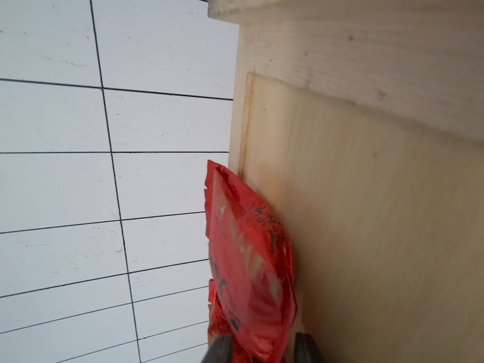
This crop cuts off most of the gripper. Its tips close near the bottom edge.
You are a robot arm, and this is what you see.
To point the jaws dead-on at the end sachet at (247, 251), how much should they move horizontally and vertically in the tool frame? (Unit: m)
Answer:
The sideways and vertical offset from the gripper's axis to the end sachet at (247, 251) is 0.006 meters left and 0.030 meters up.
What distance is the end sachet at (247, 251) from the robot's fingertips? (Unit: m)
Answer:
The distance from the fingertips to the end sachet at (247, 251) is 0.035 meters.
